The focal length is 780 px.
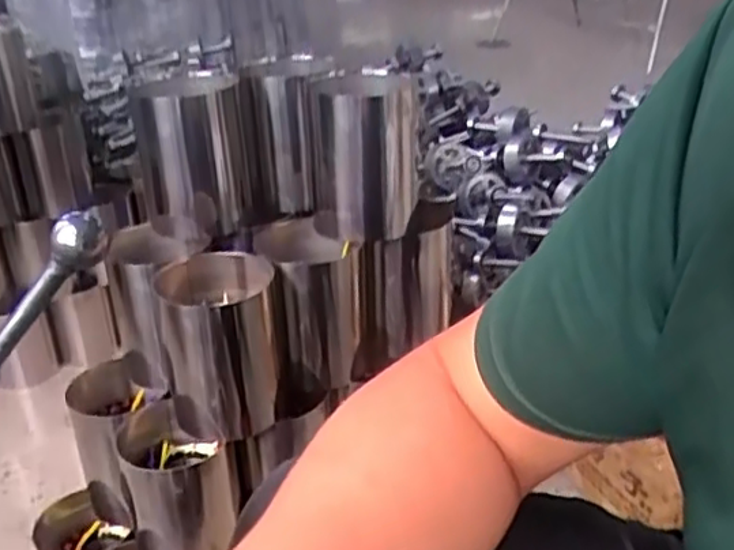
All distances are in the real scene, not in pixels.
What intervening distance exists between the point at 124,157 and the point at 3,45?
61.5 centimetres

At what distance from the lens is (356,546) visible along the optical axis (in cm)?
35.7

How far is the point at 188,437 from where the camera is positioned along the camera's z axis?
0.891 m

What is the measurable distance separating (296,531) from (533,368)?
13.2 cm

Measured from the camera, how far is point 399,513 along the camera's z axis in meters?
0.376

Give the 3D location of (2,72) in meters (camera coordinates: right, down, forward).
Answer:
(-0.552, -0.306, 1.186)

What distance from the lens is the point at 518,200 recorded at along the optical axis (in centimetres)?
121.9

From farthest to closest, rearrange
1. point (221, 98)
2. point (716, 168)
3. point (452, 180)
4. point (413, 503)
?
point (452, 180)
point (221, 98)
point (413, 503)
point (716, 168)

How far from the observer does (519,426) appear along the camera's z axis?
0.404 m

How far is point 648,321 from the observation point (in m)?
0.300

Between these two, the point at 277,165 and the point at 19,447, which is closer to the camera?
the point at 277,165

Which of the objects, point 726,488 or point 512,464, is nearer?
point 726,488

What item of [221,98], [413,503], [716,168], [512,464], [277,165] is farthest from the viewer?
[277,165]

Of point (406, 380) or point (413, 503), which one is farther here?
point (406, 380)

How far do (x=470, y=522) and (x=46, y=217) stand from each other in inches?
46.42

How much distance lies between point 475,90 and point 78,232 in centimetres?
136.9

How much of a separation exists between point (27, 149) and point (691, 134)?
125.2 cm

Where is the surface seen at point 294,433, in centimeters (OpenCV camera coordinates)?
(-7.8, 17.2, 85.0)

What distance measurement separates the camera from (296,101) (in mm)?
926

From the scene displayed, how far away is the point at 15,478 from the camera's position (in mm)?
1262

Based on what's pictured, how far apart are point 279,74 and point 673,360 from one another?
0.703 metres

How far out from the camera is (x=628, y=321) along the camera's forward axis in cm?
30.7

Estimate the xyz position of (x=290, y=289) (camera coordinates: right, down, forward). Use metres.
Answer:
(-0.083, 0.016, 0.854)
